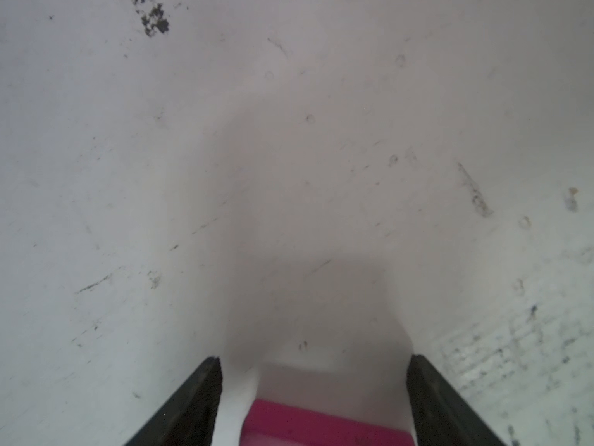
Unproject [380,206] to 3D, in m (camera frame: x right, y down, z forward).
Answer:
(0.032, -0.006, 0.098)

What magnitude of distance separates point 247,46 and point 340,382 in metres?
0.129

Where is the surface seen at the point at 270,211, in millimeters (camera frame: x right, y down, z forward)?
(-10, -4, 104)

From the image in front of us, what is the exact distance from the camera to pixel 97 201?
116 millimetres

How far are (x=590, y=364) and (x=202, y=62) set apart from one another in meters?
0.180

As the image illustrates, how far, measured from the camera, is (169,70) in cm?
11.3

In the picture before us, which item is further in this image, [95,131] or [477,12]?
[95,131]

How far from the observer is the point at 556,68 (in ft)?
0.291

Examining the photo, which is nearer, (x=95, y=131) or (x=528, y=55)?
(x=528, y=55)

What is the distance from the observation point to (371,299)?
0.098 metres

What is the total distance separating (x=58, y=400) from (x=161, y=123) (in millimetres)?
116

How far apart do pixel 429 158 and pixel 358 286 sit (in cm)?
5.3

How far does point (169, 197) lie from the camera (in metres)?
0.111

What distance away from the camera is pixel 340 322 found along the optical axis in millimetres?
99

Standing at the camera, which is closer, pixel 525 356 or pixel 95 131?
pixel 525 356

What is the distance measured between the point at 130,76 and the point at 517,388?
0.622ft

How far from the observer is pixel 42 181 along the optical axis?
120 mm

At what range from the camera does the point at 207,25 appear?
0.111 meters

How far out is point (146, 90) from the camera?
0.374ft

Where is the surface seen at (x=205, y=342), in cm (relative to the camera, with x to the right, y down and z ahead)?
(-3.6, 4.5, 10.7)

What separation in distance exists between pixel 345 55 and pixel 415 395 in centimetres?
11.8
